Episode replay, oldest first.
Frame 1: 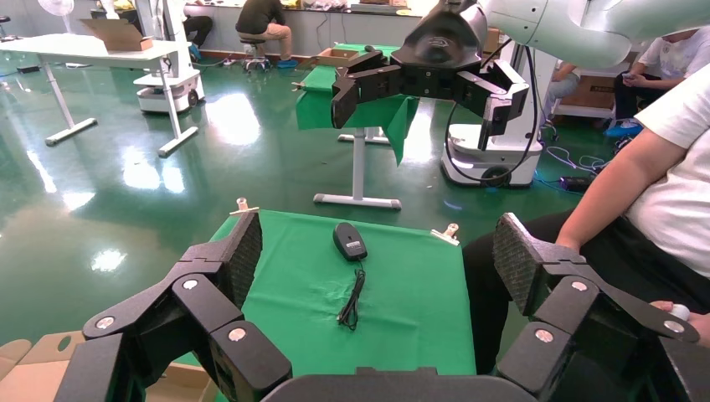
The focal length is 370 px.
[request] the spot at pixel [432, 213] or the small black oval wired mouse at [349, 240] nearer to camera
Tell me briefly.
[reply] The small black oval wired mouse at [349, 240], it seems.
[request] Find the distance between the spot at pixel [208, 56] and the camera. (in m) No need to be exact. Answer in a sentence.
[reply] The depth is 4.7m.
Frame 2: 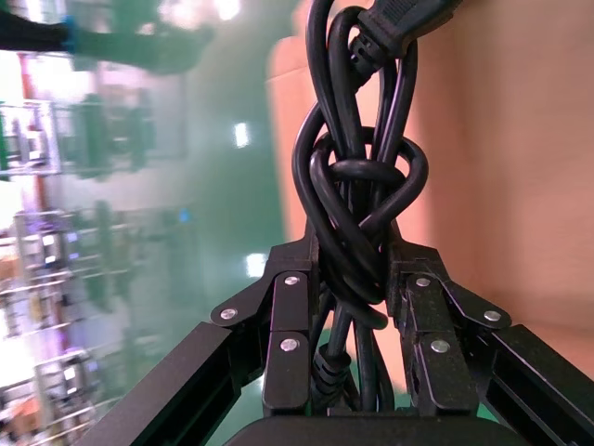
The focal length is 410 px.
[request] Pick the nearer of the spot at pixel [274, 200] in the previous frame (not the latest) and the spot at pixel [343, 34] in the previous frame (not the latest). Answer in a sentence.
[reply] That would be the spot at pixel [274, 200] in the previous frame (not the latest).
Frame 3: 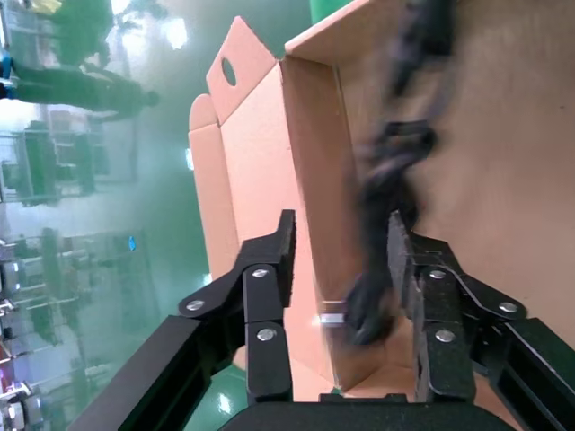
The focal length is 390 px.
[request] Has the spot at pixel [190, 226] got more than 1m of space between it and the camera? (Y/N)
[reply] N
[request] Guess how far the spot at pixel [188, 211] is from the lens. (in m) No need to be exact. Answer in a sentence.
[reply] Its depth is about 0.5m.
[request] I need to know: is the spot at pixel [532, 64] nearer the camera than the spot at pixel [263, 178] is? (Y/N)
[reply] Y
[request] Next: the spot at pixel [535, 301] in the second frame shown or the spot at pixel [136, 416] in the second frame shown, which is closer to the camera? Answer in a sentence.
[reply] It's the spot at pixel [136, 416] in the second frame shown.
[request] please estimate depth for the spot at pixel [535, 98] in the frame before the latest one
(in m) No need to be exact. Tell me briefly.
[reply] Roughly 0.2m.
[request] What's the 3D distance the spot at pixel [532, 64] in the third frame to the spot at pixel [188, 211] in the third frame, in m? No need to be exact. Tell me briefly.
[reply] Close to 0.4m.
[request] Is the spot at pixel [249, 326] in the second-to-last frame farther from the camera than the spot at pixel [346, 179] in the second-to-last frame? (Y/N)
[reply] N
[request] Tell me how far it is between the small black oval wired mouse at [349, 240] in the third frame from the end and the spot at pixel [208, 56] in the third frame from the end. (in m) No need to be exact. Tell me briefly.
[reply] Looks like 4.8m.
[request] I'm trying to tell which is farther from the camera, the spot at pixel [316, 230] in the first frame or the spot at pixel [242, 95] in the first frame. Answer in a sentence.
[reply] The spot at pixel [242, 95] in the first frame is further away.
